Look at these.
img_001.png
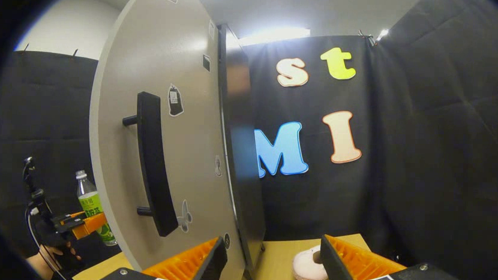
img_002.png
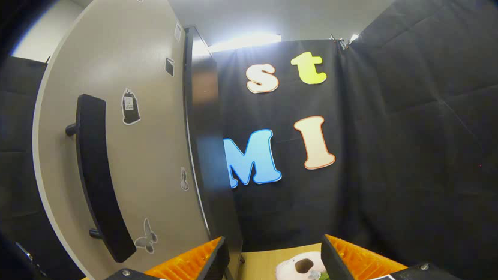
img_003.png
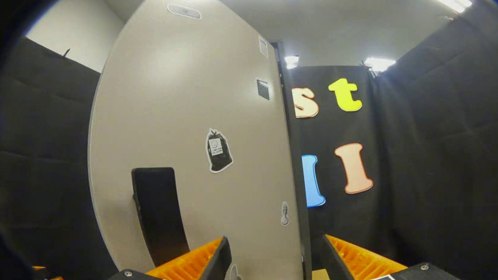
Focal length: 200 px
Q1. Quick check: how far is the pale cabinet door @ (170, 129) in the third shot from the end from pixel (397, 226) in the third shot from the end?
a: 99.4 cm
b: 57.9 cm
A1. a: 99.4 cm

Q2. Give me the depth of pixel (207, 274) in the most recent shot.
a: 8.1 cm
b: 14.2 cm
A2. a: 8.1 cm

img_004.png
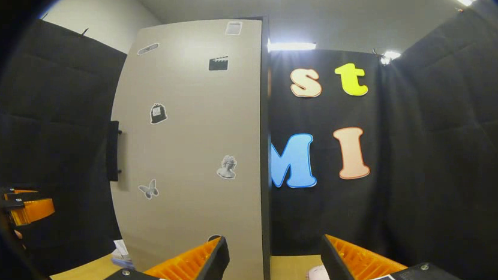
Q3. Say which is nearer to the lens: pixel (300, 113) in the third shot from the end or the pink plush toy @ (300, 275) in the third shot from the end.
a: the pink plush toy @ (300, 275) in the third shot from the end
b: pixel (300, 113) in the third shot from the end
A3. a: the pink plush toy @ (300, 275) in the third shot from the end

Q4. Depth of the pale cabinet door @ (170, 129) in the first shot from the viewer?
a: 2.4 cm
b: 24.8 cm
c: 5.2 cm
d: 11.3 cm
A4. b: 24.8 cm

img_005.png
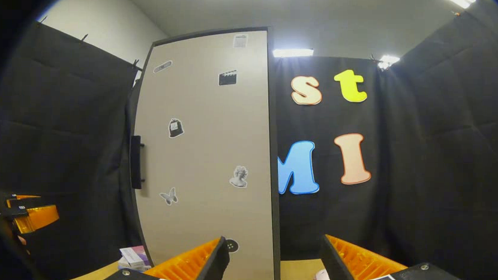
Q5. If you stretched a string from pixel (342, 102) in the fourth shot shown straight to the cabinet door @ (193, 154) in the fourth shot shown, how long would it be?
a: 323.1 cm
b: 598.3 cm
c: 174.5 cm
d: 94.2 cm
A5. d: 94.2 cm

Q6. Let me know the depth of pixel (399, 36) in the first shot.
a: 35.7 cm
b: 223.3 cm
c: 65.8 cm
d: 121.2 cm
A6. c: 65.8 cm

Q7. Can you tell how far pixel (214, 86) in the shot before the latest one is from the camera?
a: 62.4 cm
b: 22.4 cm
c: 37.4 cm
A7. c: 37.4 cm

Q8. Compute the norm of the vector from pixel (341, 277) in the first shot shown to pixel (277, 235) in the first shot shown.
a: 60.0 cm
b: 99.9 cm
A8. b: 99.9 cm

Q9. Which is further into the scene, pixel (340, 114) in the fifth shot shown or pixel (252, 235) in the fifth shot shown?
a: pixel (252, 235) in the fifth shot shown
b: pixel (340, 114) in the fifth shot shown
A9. b: pixel (340, 114) in the fifth shot shown

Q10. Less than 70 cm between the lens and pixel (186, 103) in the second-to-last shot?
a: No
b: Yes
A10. b: Yes

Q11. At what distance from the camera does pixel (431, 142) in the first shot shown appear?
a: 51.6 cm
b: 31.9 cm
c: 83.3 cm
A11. a: 51.6 cm

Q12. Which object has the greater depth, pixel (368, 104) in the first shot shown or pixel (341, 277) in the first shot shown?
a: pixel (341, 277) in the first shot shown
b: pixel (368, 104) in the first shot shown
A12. b: pixel (368, 104) in the first shot shown

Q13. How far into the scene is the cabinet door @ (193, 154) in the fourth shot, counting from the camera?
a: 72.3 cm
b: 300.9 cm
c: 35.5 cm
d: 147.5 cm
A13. c: 35.5 cm

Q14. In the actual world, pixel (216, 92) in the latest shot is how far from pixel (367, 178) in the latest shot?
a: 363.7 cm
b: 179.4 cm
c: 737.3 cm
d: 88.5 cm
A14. d: 88.5 cm

